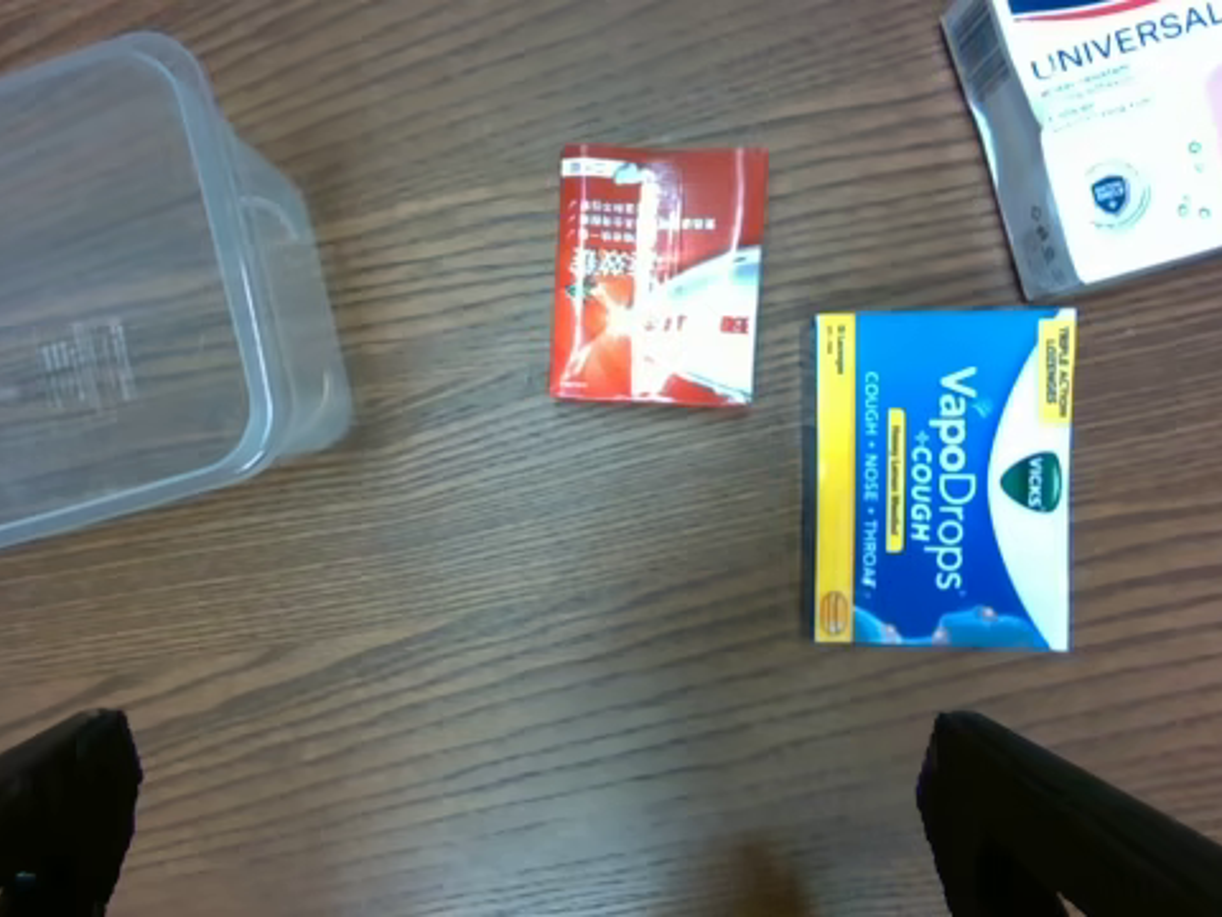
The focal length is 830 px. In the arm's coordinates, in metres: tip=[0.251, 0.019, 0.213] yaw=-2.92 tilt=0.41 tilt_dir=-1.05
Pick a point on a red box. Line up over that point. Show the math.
Red box: at (663, 207)
Spot straight below the gripper: (594, 524)
Offset right in the image: about 0.024 m
Offset up in the image: about 0.114 m
Image right, in the arm's axes = (cos(yaw), sin(yaw)) = (cos(-2.92), sin(-2.92)) = (-0.976, -0.220)
Image up, in the arm's axes = (-sin(yaw), cos(yaw)) = (0.220, -0.976)
Move = offset right * image right + offset up * image up = 0.024 * (-0.976, -0.220) + 0.114 * (0.220, -0.976) = (0.002, -0.117) m
Target = tip + move = (0.251, 0.019) + (0.002, -0.117) = (0.253, -0.098) m
Distance to move = sqrt(0.002^2 + (-0.117)^2) = 0.117 m
Lined up already (within 0.02 m)? 0.117 >= 0.02, so no
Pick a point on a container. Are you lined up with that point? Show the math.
Container: at (24, 340)
Spot straight below the gripper: (594, 524)
Offset right in the image: about -0.246 m
Offset up in the image: about 0.074 m
Image right, in the arm's axes = (cos(yaw), sin(yaw)) = (cos(-2.92), sin(-2.92)) = (-0.976, -0.220)
Image up, in the arm's axes = (-sin(yaw), cos(yaw)) = (0.220, -0.976)
Move = offset right * image right + offset up * image up = -0.246 * (-0.976, -0.220) + 0.074 * (0.220, -0.976) = (0.256, -0.018) m
Target = tip + move = (0.251, 0.019) + (0.256, -0.018) = (0.507, 0.001) m
Distance to move = sqrt(0.256^2 + (-0.018)^2) = 0.257 m
Lined up (within 0.02 m)? 0.257 >= 0.02, so no
